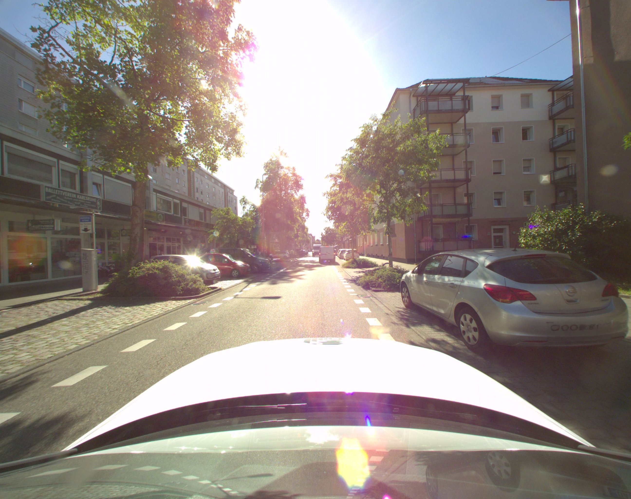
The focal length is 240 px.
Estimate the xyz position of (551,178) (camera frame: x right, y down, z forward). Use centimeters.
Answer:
(2025, -595, 2063)

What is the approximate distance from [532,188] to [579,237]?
56.4 ft

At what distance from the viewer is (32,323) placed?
5582mm

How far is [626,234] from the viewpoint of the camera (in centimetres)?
743

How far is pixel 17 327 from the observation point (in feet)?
17.2

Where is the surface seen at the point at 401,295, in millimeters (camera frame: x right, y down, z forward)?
(2238, 1280, 6463)

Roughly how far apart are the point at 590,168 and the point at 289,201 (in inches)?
1505

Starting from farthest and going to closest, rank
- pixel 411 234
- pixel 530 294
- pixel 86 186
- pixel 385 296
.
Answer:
1. pixel 411 234
2. pixel 86 186
3. pixel 385 296
4. pixel 530 294

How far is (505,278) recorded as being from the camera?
315 centimetres

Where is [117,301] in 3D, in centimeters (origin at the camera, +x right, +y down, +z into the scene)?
(-676, 176, 788)

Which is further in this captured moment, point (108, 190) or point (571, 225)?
point (108, 190)

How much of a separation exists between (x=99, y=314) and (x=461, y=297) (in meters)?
8.53

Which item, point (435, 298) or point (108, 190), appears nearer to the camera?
point (435, 298)

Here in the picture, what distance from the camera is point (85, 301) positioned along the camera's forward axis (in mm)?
7866

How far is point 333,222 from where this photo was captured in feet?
61.6

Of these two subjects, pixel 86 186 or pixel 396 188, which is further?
pixel 86 186

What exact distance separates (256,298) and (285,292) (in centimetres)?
129

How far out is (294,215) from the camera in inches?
1830

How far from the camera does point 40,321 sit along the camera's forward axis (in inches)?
225

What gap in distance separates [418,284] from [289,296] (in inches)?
162

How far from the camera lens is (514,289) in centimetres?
305

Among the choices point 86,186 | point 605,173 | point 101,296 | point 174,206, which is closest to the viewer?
point 101,296

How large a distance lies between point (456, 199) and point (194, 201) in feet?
86.3
